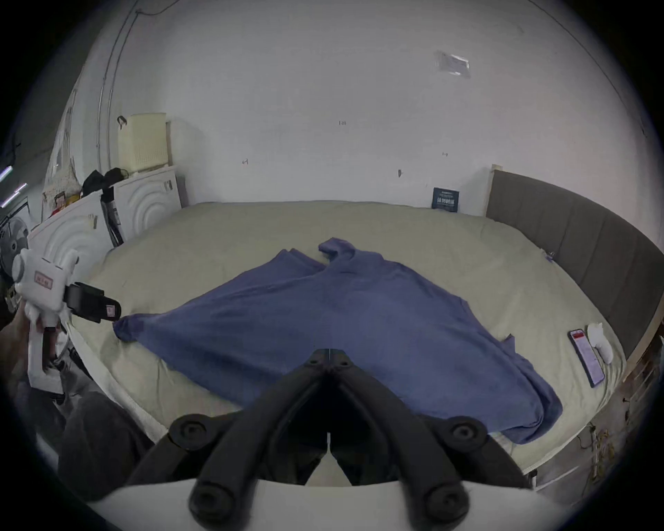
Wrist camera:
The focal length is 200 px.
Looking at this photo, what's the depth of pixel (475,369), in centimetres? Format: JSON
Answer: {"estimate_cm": 19.9}
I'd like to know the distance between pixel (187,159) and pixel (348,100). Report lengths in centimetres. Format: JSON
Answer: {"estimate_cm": 126.0}
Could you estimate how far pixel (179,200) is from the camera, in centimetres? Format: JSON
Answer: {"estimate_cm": 115.2}
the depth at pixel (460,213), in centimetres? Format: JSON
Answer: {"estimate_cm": 98.6}
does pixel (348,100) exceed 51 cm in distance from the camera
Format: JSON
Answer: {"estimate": true}
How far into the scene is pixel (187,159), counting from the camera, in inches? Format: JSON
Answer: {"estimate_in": 44.0}
